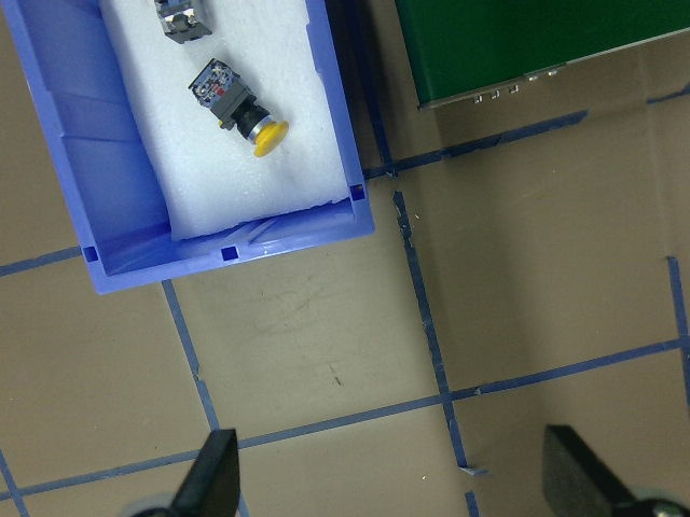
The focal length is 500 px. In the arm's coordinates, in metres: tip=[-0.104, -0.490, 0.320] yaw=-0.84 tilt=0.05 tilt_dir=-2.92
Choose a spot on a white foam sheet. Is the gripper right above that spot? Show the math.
White foam sheet: at (219, 187)
Going straight down, the gripper lands at: (370, 267)
Error right in the image ≈ -0.134 m
Error up in the image ≈ 0.080 m
Image right, in the arm's axes = (cos(yaw), sin(yaw)) = (cos(-0.84), sin(-0.84)) = (0.667, -0.745)
Image up, in the arm's axes = (-sin(yaw), cos(yaw)) = (0.745, 0.667)
Move = error right * image right + error up * image up = -0.134 * (0.667, -0.745) + 0.080 * (0.745, 0.667) = (-0.030, 0.153) m
Goal = tip + move = (-0.104, -0.490) + (-0.030, 0.153) = (-0.134, -0.337) m
Distance to move = sqrt((-0.030)^2 + 0.153^2) = 0.156 m
Lined up (within 0.02 m)? 0.156 >= 0.02, so no
